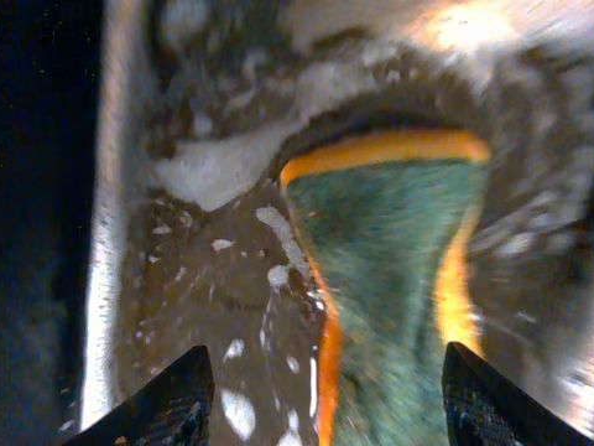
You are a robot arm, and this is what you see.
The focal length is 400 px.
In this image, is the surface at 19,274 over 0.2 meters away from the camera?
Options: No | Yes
No
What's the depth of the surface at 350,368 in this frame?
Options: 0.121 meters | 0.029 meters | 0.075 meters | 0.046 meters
0.121 meters
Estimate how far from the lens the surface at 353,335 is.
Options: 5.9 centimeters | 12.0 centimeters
12.0 centimeters
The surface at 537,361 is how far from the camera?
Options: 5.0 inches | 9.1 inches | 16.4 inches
5.0 inches
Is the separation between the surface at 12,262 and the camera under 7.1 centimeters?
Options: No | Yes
No
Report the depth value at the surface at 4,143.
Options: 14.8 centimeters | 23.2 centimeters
14.8 centimeters
